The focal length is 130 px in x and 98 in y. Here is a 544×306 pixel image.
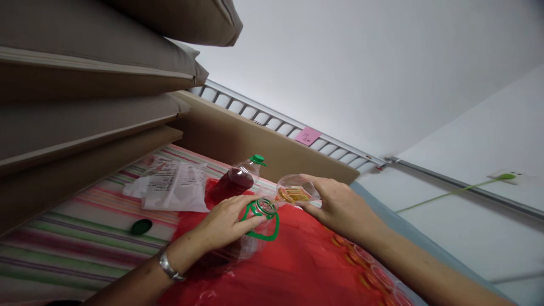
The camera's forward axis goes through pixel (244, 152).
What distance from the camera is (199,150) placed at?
0.856 meters

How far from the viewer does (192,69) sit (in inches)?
15.53

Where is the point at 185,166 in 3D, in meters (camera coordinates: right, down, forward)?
(-0.244, 0.078, 0.546)

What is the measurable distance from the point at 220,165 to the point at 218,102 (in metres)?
0.545

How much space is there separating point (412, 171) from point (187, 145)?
5.523ft

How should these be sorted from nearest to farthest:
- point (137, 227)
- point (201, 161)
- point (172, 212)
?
point (137, 227)
point (172, 212)
point (201, 161)

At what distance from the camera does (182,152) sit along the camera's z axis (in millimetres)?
743

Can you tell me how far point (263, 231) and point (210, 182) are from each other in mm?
405

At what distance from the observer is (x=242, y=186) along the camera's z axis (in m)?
0.489

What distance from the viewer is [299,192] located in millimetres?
285

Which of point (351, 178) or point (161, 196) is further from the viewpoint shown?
point (351, 178)

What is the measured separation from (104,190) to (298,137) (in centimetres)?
103.1

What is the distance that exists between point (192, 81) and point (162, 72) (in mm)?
146

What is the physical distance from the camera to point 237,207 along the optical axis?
230 mm

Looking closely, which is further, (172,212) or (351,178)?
(351,178)

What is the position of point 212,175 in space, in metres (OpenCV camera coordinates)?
(-0.161, 0.157, 0.666)

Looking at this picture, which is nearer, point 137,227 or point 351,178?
point 137,227

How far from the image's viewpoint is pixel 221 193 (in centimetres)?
51.2

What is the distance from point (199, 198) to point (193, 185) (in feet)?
0.208

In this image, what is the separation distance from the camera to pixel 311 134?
0.943m

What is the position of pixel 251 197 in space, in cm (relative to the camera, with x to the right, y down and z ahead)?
(1.2, 11.4, 25.0)

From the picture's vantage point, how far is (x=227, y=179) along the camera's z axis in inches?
18.94

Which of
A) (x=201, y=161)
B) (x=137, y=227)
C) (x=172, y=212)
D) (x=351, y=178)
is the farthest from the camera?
(x=351, y=178)
